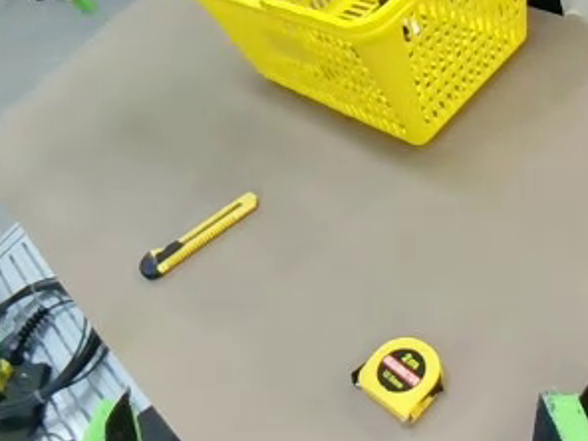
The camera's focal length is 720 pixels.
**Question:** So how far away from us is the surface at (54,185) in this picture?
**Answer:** approximately 93.2 centimeters

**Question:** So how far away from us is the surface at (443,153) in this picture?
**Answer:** approximately 68.8 centimeters

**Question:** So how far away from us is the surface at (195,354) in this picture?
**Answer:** approximately 65.9 centimeters

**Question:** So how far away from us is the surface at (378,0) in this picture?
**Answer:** approximately 88.0 centimeters

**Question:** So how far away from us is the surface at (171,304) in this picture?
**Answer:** approximately 71.1 centimeters

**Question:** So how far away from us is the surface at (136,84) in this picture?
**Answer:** approximately 100.5 centimeters

